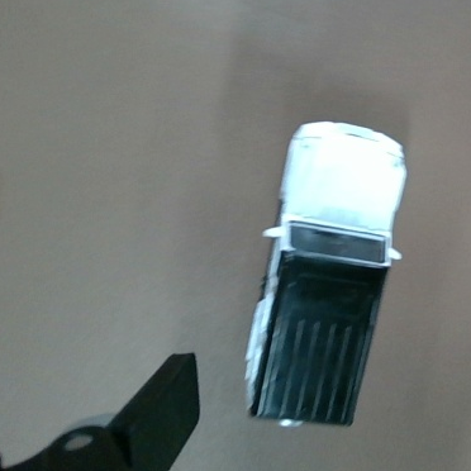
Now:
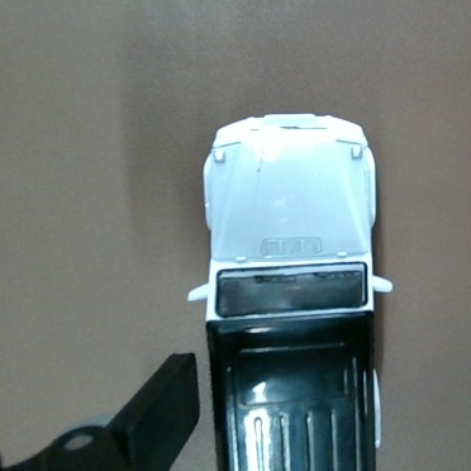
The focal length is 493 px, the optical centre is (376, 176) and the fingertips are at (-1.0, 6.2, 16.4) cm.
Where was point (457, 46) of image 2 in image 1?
out of view
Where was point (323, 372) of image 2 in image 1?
[349, 299]
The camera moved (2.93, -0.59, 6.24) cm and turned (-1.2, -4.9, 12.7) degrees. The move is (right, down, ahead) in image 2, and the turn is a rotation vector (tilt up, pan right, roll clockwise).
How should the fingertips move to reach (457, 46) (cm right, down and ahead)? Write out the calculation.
In image 1: out of view, so can't triangulate
Depth ≈ 17.4 cm
Right of the camera = (x - centre x) · depth / focal length = (457 - 376) · 17.4 / 493 = 2.9 cm
Down from the camera = (y - centre y) · depth / focal length = (46 - 176) · 17.4 / 493 = -4.6 cm
From the fingertips = (right, down, depth) - fingertips = (2.9, -4.6, 17.4) - (-1.0, 6.2, 16.4) = (3.9, -10.8, 1.0) cm
Between the fingers? no
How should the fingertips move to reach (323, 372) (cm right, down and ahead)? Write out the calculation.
In image 1: (349, 299)
Lens distortion: small
Without the rotation = (349, 299) rotated by (1.2, 4.9, -12.7) degrees = (417, 287)
Disparity in x = 417 - 323 = 94 px
Pixels from centre = 417 - 376 = 41 px
Depth = (focal length · move right - pixels from centre · move ahead) / disparity = (493 · 2.93 - 41 · 6.24) / 94 = (1444.49 - 255.84) / 94 = 1188.65 / 94 = 12.6 cm
Right of the camera = (x - centre x) · depth / focal length = (323 - 376) · 12.6 / 493 = -1.4 cm
Down from the camera = (y - centre y) · depth / focal length = (372 - 176) · 12.6 / 493 = 5.0 cm
From the fingertips = (right, down, depth) - fingertips = (-1.4, 5.0, 12.6) - (-1.0, 6.2, 16.4) = (-0.4, -1.2, -3.8) cm
Between the fingers? maybe
